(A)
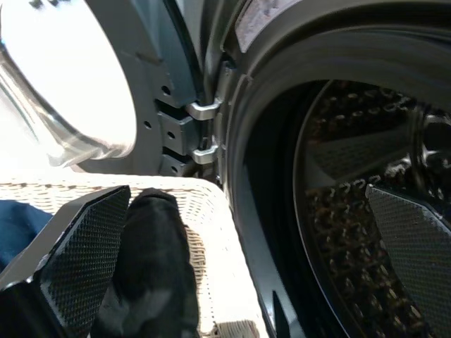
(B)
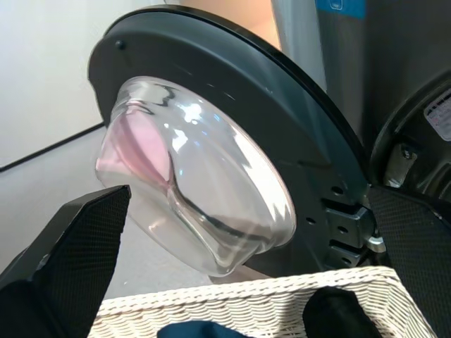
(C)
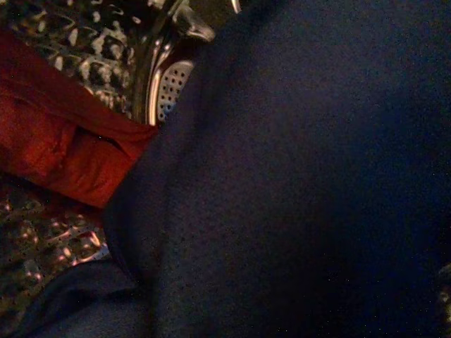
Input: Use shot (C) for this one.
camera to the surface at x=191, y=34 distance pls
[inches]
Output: It's 14.2 inches away.
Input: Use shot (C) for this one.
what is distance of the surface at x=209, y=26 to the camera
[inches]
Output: It's about 14.2 inches away.
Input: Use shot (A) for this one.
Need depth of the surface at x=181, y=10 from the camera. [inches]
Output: That's 9.5 inches.
